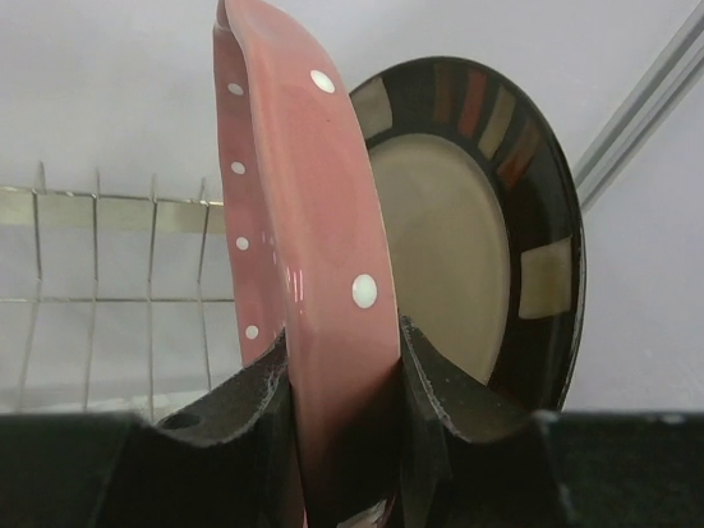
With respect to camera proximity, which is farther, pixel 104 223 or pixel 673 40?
pixel 673 40

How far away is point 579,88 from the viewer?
1.405 ft

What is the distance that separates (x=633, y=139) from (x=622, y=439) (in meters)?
0.511

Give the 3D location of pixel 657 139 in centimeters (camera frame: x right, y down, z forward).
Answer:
(28.7, -11.7, 46.0)

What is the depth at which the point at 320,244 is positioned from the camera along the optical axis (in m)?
0.102

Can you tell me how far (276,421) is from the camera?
78 mm

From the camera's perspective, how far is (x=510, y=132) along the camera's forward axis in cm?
18.1

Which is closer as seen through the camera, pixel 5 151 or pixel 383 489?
pixel 383 489

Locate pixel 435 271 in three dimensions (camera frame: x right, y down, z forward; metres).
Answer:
(0.035, 0.003, 0.213)

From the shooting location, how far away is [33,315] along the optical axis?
0.445m

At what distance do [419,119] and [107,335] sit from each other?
0.406m

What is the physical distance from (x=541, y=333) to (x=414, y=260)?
0.078 meters

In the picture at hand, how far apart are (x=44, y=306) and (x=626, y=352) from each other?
55.0cm

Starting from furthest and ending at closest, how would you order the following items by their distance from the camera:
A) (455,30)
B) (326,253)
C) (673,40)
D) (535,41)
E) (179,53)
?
(673,40) → (535,41) → (455,30) → (179,53) → (326,253)

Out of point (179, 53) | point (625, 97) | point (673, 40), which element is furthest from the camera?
point (625, 97)

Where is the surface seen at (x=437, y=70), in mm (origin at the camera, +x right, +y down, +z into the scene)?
(38, -84, 216)

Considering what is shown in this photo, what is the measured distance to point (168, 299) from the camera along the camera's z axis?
46.3cm

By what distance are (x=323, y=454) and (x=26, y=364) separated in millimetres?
502

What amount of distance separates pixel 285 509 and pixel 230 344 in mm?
488

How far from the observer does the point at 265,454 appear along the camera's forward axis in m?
0.069

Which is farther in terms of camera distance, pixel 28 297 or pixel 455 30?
pixel 28 297

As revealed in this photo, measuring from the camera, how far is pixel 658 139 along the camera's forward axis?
45.8 cm

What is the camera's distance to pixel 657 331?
462mm
